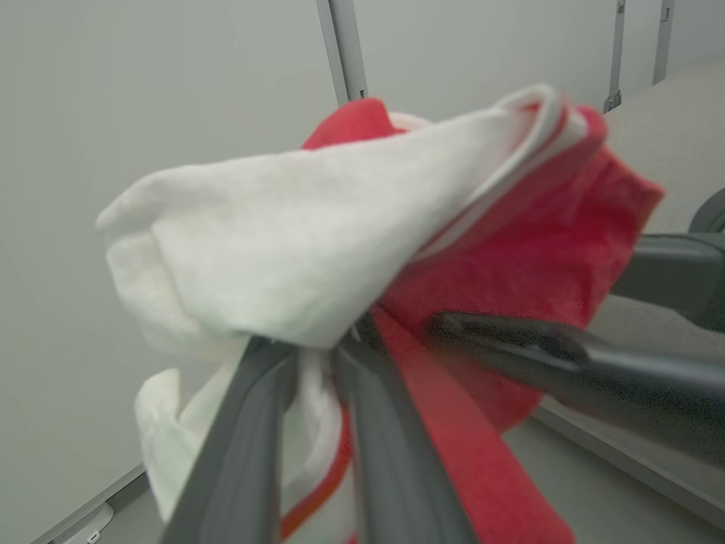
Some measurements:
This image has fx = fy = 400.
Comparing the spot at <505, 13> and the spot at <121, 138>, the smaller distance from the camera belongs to the spot at <121, 138>.
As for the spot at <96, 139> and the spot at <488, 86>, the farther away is the spot at <488, 86>.
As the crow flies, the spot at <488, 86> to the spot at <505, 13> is 165 mm.
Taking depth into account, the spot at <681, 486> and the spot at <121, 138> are 781 mm apart.
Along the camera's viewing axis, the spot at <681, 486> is 439 mm out.
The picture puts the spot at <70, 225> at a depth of 475 mm.
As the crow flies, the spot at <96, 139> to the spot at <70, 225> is 118 mm.
